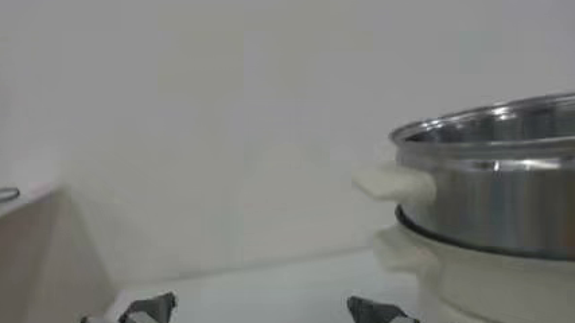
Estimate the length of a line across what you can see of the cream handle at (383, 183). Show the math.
Physical size ≈ 6.3 cm
Endpoints: (356, 183), (434, 183)
Size in pixels = 434 - 356 = 78 px
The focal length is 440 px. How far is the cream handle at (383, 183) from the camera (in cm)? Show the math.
Depth = focal length × physical size / size in pixels = 440 × 6.3 / 78 = 35.5 cm
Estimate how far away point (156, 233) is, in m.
0.753
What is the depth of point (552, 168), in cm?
26.6
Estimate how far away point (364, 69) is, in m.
0.681
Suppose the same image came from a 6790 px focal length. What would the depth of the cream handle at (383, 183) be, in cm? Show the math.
Depth = focal length × physical size / size in pixels = 6790 × 6.3 / 78 = 548.4 cm
